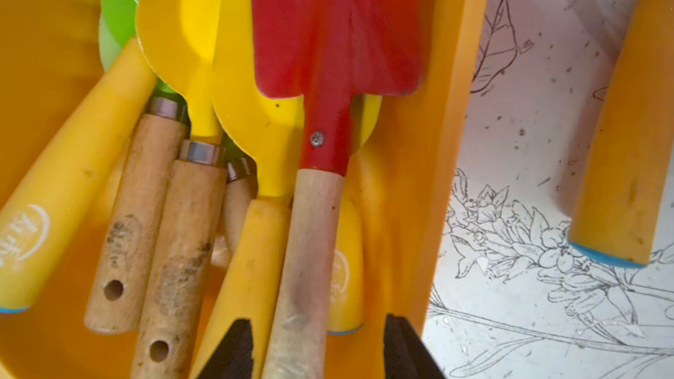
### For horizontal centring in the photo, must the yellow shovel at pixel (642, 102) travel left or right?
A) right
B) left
B

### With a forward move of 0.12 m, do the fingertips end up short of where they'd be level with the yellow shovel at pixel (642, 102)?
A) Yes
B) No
B

